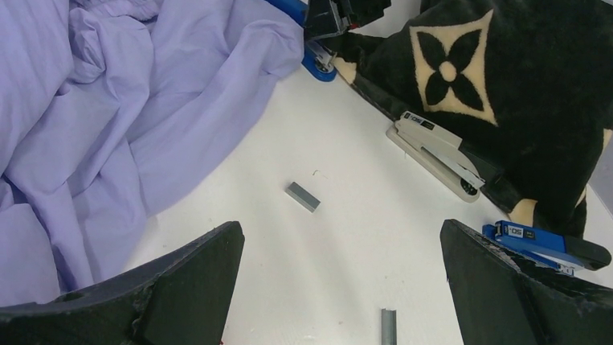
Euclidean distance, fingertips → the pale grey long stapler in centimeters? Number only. 31.9
